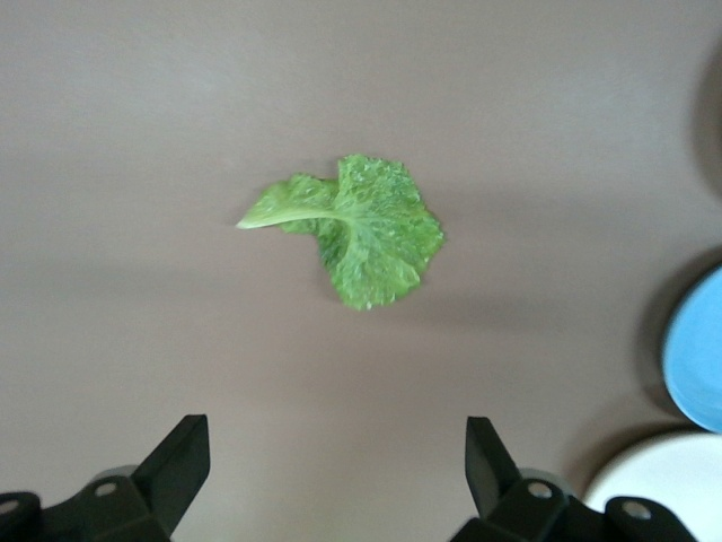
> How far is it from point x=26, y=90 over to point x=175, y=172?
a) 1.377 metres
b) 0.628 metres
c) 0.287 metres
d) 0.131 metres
d) 0.131 metres
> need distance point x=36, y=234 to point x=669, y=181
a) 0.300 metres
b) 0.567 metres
b) 0.567 metres
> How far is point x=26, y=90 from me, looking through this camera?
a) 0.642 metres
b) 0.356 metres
b) 0.356 metres
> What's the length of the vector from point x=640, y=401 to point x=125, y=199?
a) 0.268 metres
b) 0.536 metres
b) 0.536 metres
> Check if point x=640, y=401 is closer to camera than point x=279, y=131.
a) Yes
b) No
b) No
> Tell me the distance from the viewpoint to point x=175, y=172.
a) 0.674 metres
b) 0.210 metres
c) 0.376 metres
c) 0.376 metres
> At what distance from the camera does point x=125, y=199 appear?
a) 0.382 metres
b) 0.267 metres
a) 0.382 metres
